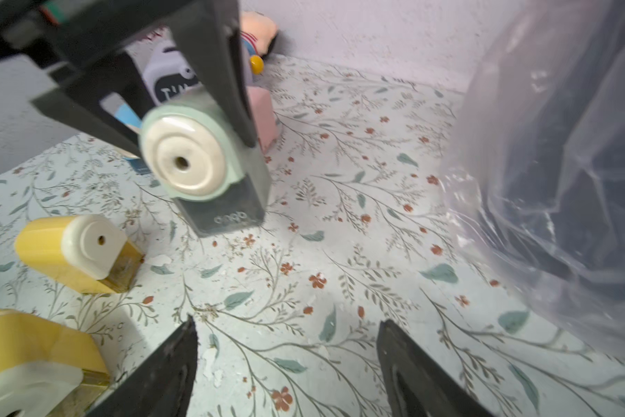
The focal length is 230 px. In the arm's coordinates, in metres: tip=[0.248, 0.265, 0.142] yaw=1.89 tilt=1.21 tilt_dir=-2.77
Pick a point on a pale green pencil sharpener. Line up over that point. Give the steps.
Pale green pencil sharpener: pixel (204, 163)
Spot straight below the gripper: (310, 386)
Offset right in the picture ≈ -0.046 m
Offset up in the picture ≈ 0.077 m
Picture right, in the arm's axes = (cos(yaw), sin(yaw)) = (cos(1.89), sin(1.89)) = (-0.314, 0.949)
Picture up, in the arm's axes = (-sin(yaw), cos(yaw)) = (-0.949, -0.314)
Move = offset right × picture right + offset up × picture up = -0.046 × (-0.314, 0.949) + 0.077 × (-0.949, -0.314) = (-0.059, -0.068) m
Goal = tip + move = (0.248, 0.265) + (-0.059, -0.068) = (0.189, 0.197) m
Distance to move = √((-0.059)² + (-0.068)²) = 0.090 m
Lined up before moving (within 0.02 m)? 0.090 ≥ 0.02, so no
